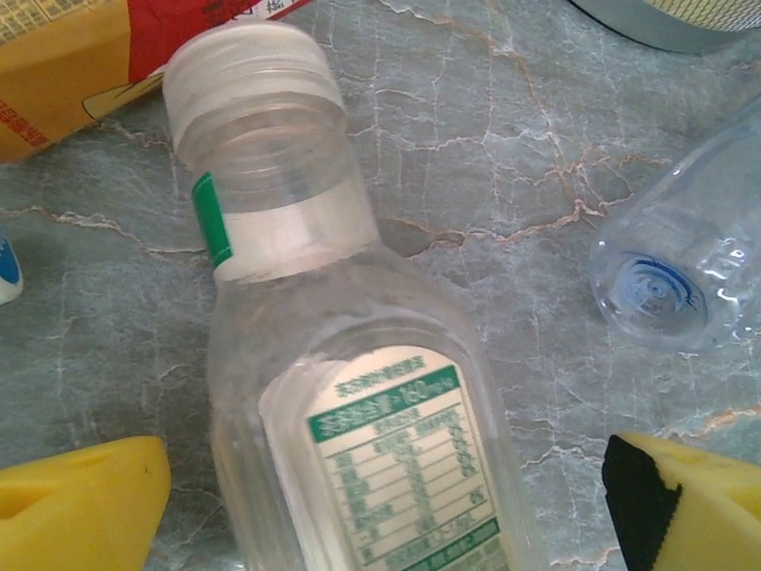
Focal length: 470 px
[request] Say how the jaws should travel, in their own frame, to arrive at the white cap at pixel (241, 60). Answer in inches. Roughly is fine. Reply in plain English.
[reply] It's 1 in left, 3 in up and 1 in forward.
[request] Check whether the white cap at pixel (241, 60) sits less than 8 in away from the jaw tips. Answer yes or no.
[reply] yes
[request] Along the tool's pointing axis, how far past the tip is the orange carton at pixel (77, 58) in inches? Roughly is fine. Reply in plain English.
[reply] 1 in from the fingertips.
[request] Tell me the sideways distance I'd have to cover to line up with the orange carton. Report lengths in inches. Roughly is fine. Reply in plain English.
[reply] About 2 in left.
